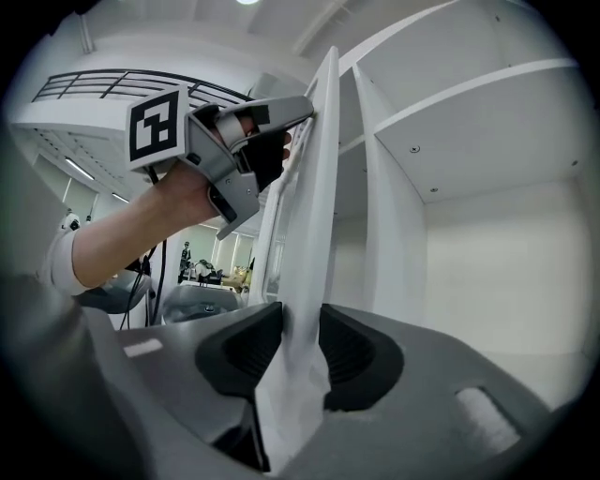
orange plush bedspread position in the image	orange plush bedspread not found
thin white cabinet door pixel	[318, 179]
